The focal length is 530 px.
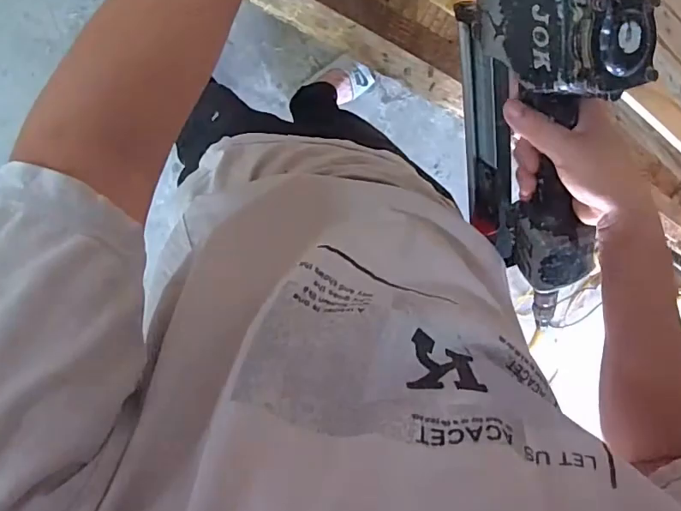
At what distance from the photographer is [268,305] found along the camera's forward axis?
259 millimetres

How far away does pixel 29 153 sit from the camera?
0.643 ft

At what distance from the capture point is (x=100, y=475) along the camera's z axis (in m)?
0.165

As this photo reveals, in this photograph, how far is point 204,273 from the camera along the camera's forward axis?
27.0cm

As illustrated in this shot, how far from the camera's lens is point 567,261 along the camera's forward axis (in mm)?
383

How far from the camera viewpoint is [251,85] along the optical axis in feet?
3.878

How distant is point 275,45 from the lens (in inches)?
45.72

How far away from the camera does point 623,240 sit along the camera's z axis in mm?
333
